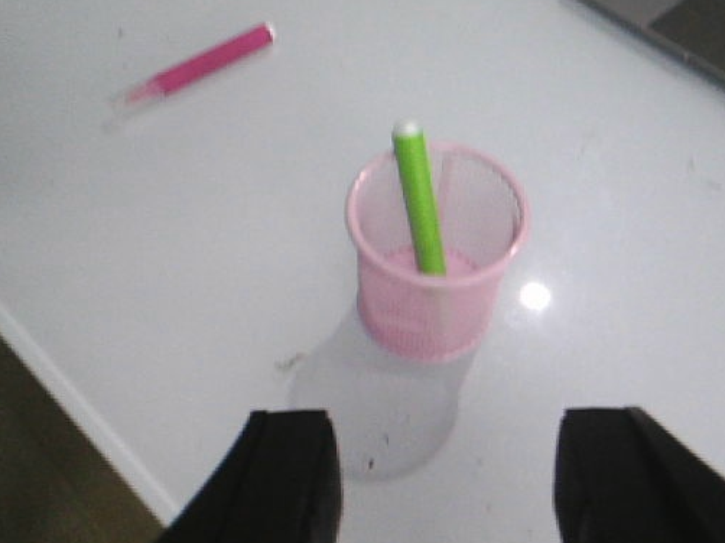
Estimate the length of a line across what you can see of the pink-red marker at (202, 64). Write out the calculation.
Physical size: about 12.4 cm
Edge pixels: (115, 108), (272, 30)
Size in pixels = sqrt((272 - 115)^2 + (108 - 30)^2) = 175 px
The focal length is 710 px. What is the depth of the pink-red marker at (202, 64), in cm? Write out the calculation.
Depth = focal length * physical size / size in pixels = 710 * 12.4 / 175 = 50.3 cm
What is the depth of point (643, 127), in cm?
52.2
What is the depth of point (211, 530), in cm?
8.6
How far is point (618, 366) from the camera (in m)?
0.418
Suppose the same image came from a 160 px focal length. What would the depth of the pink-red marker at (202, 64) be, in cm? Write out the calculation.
Depth = focal length * physical size / size in pixels = 160 * 12.4 / 175 = 11.3 cm
